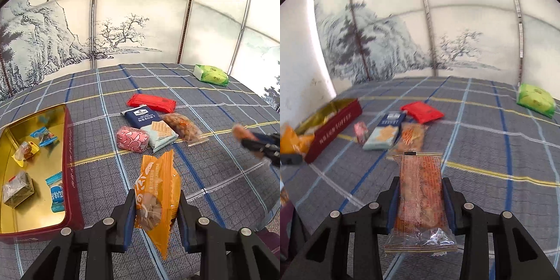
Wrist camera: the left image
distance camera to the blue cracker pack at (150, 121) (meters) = 0.269
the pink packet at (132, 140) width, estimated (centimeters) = 5.2
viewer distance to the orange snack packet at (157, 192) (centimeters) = 9.1
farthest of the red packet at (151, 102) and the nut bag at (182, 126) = red packet
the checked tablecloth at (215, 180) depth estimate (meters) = 0.222
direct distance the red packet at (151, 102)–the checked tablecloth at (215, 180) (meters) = 0.224
